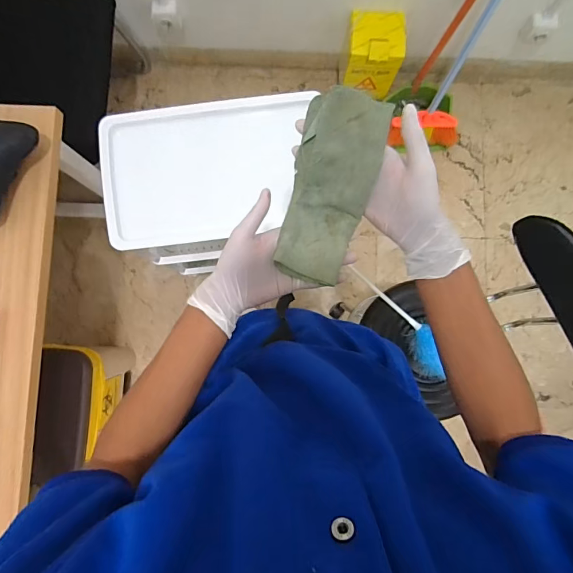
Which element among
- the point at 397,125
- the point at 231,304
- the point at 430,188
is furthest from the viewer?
the point at 397,125

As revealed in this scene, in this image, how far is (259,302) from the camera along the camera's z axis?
0.437 metres

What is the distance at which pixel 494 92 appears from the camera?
1.428 meters

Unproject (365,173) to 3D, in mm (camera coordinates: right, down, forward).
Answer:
(75, -109, 384)

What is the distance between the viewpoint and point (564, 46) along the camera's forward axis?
1573mm

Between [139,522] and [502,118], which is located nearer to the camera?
[139,522]

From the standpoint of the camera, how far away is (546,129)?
1.422m

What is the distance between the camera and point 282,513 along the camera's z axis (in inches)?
8.79

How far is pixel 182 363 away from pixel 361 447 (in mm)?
209

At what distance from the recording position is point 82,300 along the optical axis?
4.558ft

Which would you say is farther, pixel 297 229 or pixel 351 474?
pixel 297 229

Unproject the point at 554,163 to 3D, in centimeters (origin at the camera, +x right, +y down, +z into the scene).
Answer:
(94.1, -43.3, 141.3)

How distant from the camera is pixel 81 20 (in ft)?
3.470

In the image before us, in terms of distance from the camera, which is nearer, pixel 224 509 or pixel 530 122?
pixel 224 509

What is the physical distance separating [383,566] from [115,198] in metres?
0.759

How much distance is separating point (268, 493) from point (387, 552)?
70mm

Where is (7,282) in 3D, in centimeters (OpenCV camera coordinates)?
(-48.5, -0.7, 69.1)

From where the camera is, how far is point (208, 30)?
1.270 metres

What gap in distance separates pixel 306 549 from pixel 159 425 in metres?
0.227

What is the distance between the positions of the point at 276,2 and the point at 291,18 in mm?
68

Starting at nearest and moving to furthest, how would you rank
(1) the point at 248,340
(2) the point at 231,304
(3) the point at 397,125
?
(2) the point at 231,304, (1) the point at 248,340, (3) the point at 397,125

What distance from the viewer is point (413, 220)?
0.376 meters

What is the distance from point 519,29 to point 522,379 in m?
1.326
